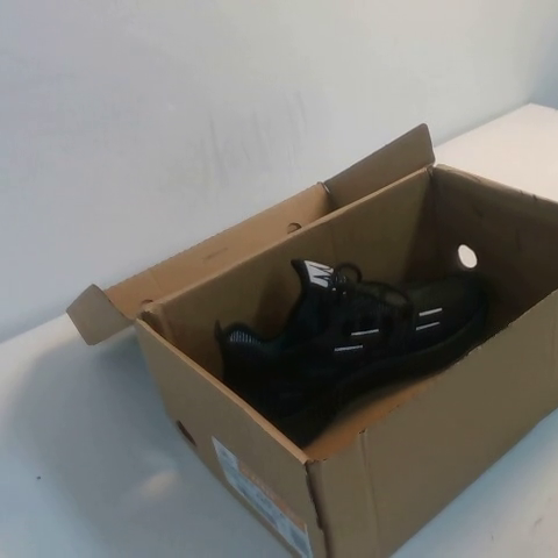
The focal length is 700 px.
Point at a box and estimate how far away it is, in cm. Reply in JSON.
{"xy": [352, 494], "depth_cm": 41.1}
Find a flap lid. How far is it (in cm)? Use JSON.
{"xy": [99, 313], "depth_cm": 62.3}
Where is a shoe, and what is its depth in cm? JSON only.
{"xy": [357, 336], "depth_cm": 56.3}
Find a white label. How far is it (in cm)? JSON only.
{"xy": [241, 479], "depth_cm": 48.0}
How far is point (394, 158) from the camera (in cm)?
71.5
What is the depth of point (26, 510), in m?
0.54
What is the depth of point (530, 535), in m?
0.47
